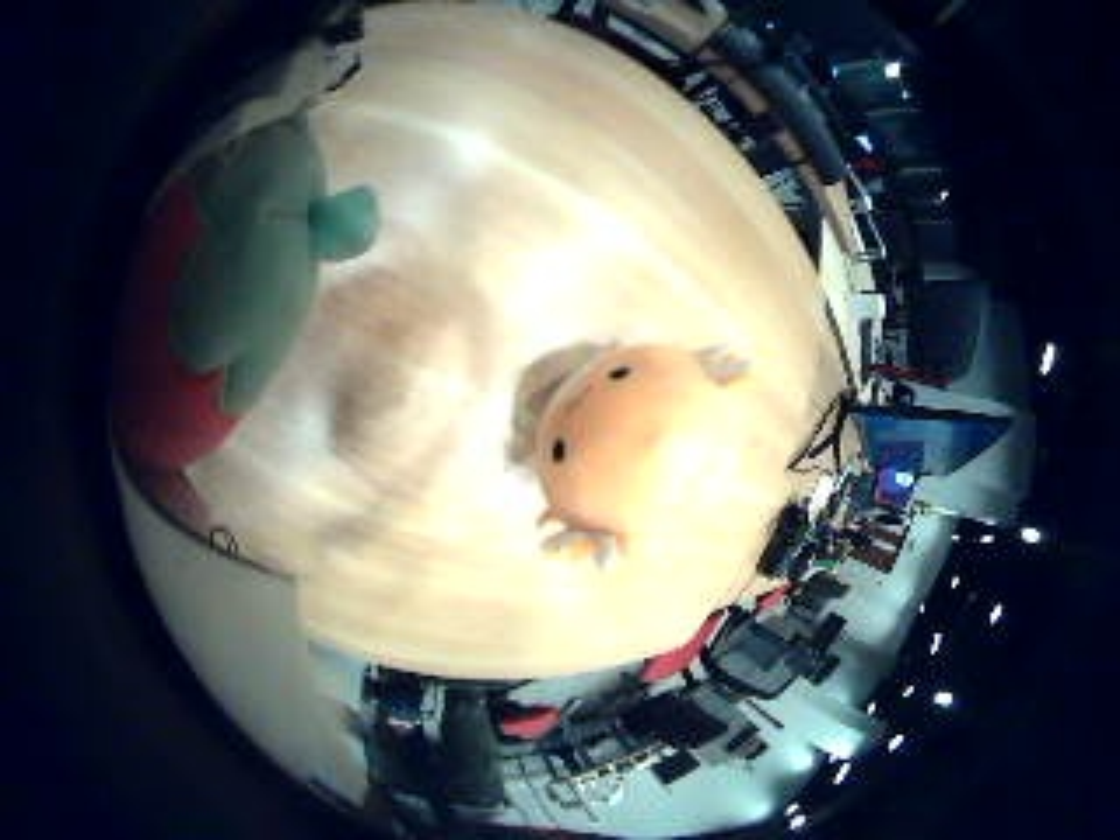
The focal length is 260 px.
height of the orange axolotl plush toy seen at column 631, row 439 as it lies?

around 118 mm

